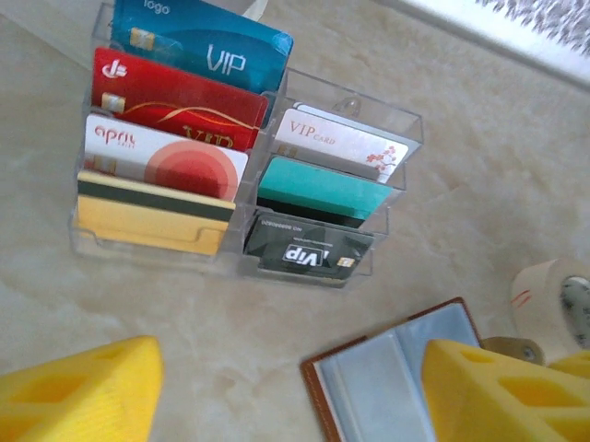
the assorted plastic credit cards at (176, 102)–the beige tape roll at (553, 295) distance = 0.358 m
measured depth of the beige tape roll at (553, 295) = 0.330 m
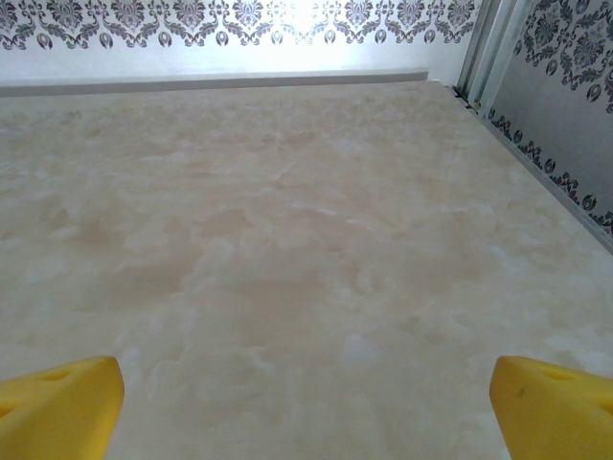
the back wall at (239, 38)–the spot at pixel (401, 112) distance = 0.193 m
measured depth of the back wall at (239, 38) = 0.407 m
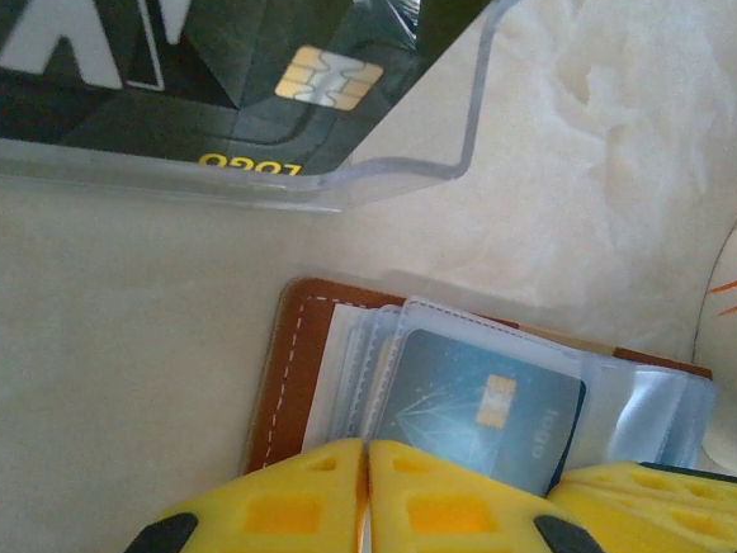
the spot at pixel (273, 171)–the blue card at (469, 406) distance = 0.063 m
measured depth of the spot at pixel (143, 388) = 0.078 m
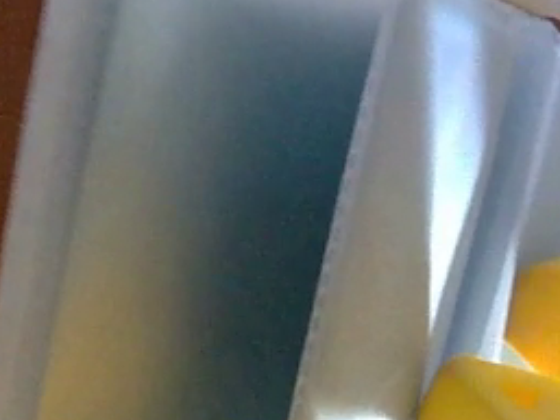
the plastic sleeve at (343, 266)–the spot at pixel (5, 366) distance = 0.045 m
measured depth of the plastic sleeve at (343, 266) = 0.107 m
